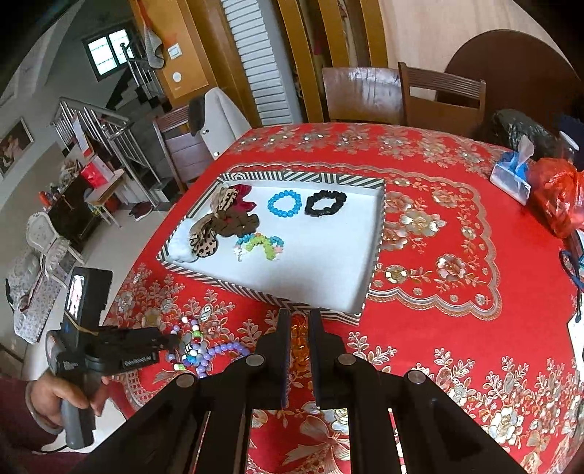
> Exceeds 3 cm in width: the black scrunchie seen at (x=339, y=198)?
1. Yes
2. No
1
